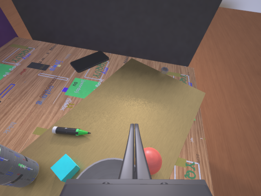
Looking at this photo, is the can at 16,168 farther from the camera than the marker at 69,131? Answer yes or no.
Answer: No.
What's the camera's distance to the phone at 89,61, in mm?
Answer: 537 mm.
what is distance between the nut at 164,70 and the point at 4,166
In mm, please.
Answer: 523 mm.
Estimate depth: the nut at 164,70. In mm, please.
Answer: 545 mm.
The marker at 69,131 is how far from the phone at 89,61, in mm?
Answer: 300 mm.
